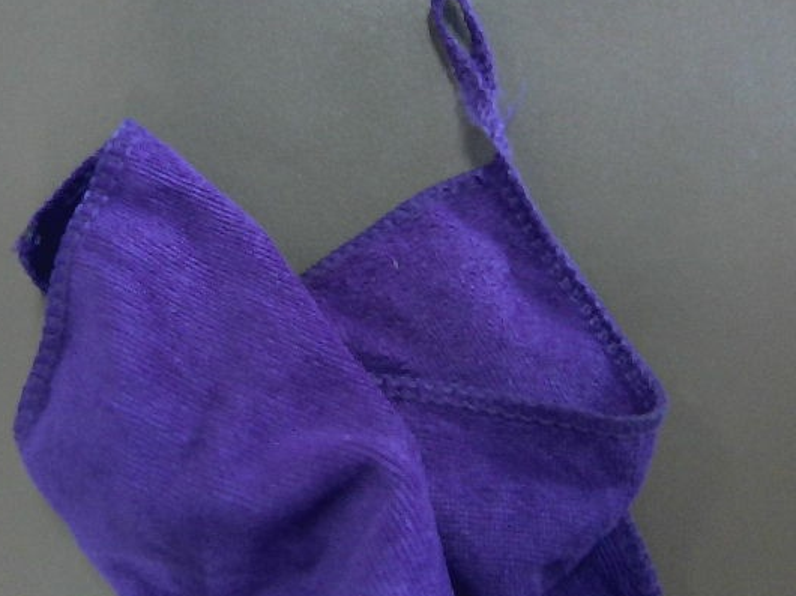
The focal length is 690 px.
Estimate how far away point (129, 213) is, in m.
0.162
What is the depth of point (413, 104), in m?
0.180
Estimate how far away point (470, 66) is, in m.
0.178
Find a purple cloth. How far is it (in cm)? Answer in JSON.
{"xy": [287, 500], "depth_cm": 14.8}
